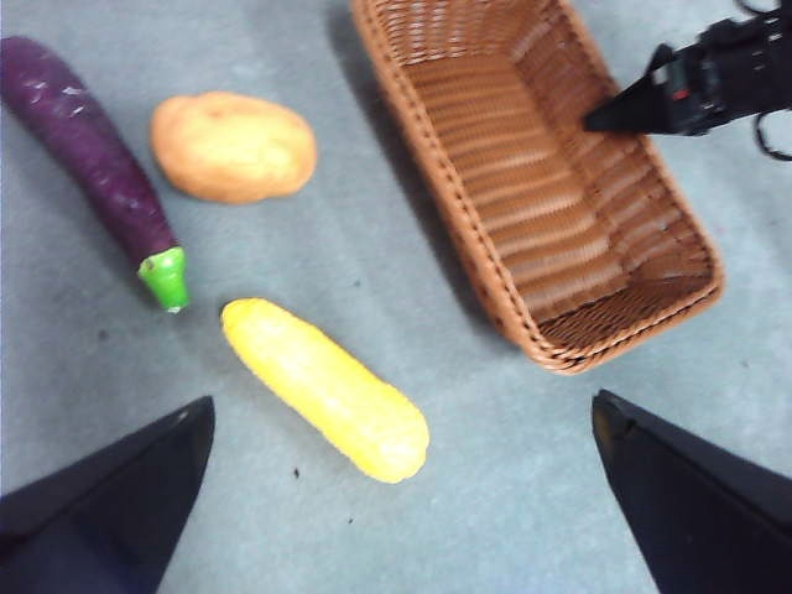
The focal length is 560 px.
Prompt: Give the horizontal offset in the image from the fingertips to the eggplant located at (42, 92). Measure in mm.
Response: Left by 187 mm.

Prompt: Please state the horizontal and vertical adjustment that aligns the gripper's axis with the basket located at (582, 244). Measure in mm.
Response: Right by 142 mm, down by 46 mm.

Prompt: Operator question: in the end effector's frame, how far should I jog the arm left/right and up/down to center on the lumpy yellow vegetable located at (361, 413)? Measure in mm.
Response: Left by 22 mm, down by 85 mm.

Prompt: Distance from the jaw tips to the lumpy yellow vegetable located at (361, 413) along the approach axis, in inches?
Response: ~5 in.

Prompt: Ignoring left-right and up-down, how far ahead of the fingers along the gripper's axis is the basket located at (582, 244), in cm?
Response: ~32 cm.

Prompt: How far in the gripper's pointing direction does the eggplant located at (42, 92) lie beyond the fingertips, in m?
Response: ~0.19 m.

